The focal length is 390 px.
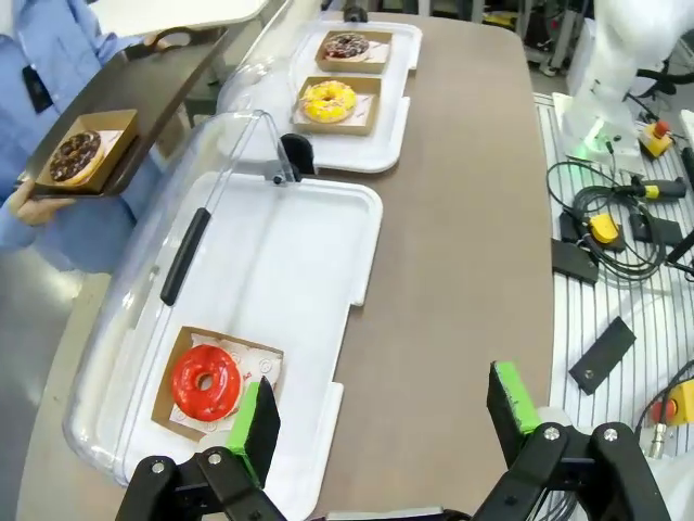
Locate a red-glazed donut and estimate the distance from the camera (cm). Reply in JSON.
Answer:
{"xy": [207, 383], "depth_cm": 43.9}

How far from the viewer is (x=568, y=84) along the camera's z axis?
1.942 meters

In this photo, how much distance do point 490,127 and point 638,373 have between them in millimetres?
524

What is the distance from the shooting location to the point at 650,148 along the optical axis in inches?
29.13

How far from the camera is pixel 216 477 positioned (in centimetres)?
8.5

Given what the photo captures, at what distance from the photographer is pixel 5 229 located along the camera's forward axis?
0.379m

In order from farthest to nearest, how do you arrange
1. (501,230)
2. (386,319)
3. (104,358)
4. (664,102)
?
(664,102) → (501,230) → (386,319) → (104,358)

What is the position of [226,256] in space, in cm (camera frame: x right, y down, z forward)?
(-16.9, -1.1, 54.1)

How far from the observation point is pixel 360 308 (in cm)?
49.9

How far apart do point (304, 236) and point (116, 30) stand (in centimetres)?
118.8

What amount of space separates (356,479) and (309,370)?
14.1 centimetres

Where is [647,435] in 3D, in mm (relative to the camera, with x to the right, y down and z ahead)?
(486, 274, 449)

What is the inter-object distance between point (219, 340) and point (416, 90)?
56.1 cm

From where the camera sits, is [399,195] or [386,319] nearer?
[386,319]

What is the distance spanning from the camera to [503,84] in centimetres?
69.1

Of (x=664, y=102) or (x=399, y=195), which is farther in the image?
(x=664, y=102)

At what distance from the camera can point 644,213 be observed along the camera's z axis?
2.202ft

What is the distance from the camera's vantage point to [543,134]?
81.2 cm
